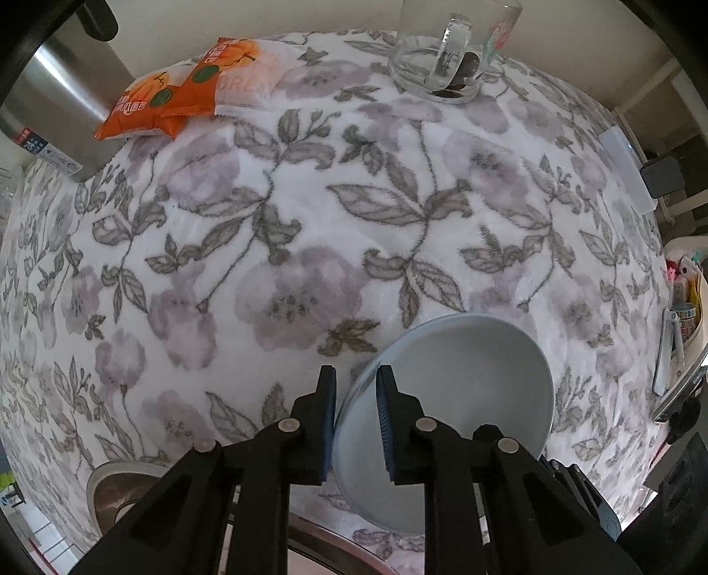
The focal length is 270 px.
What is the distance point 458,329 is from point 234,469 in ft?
0.337

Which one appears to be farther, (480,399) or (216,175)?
(216,175)

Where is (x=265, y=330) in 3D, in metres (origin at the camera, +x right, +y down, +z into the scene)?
(-0.051, 0.015, 0.152)

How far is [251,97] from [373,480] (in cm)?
25.0

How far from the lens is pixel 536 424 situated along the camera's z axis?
109mm

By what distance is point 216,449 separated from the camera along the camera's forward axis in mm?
67

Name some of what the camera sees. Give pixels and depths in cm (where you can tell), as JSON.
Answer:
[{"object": "flowered tablecloth", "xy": [309, 199], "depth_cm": 15.8}, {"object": "steel jug", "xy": [58, 102]}, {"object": "pale blue bowl", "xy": [465, 389], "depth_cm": 13.2}, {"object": "glass mug", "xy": [447, 58]}, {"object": "metal-rimmed dish", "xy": [115, 491]}]

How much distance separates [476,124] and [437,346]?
0.180 m

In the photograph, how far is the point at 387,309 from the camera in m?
0.156

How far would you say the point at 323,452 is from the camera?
7.3 centimetres

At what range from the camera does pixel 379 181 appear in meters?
0.160

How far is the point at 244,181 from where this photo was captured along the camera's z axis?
0.157 m

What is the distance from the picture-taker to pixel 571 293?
6.30 inches

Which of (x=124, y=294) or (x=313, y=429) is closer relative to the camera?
(x=313, y=429)

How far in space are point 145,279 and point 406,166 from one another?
197mm

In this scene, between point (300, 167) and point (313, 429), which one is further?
point (300, 167)

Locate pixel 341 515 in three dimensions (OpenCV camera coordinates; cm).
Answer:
(-0.8, 14.2, 14.2)

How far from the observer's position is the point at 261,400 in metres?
0.148
